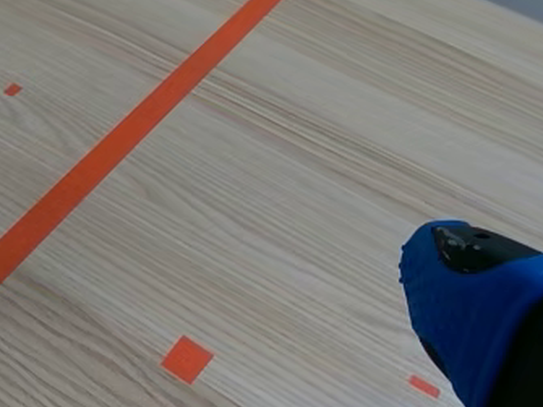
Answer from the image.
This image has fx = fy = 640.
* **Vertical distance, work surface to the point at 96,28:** 0.0 cm
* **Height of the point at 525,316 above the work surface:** 22.6 cm
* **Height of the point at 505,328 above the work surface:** 22.2 cm
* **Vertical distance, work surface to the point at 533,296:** 22.9 cm
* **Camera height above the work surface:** 30.0 cm
